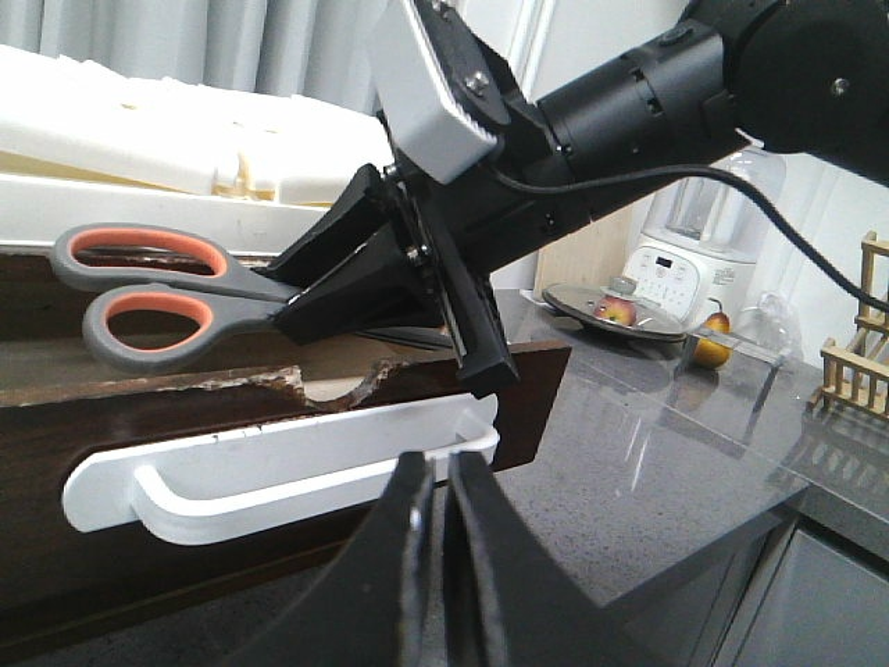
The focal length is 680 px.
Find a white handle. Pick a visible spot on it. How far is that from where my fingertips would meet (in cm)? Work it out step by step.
Where the fingertips would meet: pixel (443, 500), depth ≈ 11.6 cm
White handle: pixel (242, 482), depth ≈ 27.2 cm
Ahead = object depth − fingertip depth = 27.2 − 11.6 = 15.6 cm
Right of the fingertips ≈ -8.0 cm
Down from the fingertips ≈ 3.7 cm
Distance = √(ahead² + right² + down²) = √(15.6² + (-8.0)² + 3.7²) = 17.9 cm
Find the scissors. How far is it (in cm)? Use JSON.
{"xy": [229, 302], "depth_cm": 29.7}
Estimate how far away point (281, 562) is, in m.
0.422
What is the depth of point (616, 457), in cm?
72.4
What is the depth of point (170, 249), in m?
0.315
